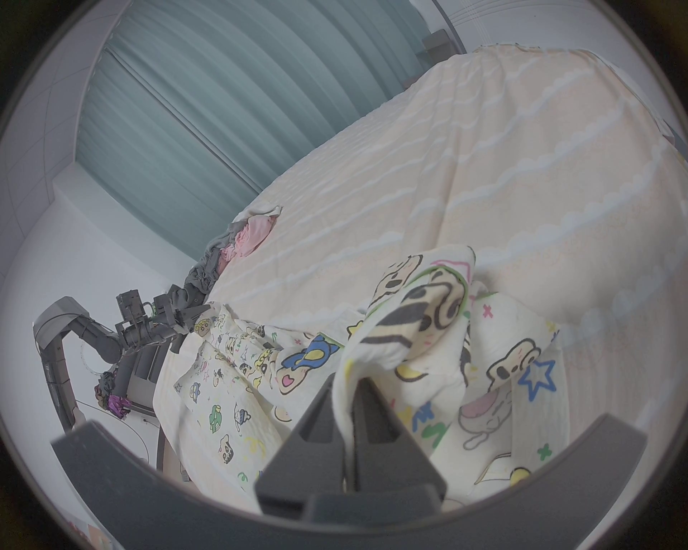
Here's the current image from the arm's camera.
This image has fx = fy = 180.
**Question:** Now determine: pixel (221, 160) or pixel (267, 203), which is farther from the camera?
**Answer:** Pixel (221, 160)

**Question:** Find the distance between pixel (207, 423) and the camera. Report lengths in inches.
**Answer:** 8.0 inches

**Question:** Depth order question: does pixel (424, 135) come after pixel (205, 147) going away from the camera? Yes or no?
**Answer:** No

**Question:** Tell me how far into the scene pixel (425, 332) sits, measured from the camera. Report lengths in inches.
**Answer:** 2.9 inches

**Question:** the depth at pixel (273, 205)? Report lengths in inches.
**Answer:** 22.7 inches

**Question:** How far is pixel (221, 160) from pixel (207, 423)? Report lengths in inches.
**Answer:** 68.0 inches

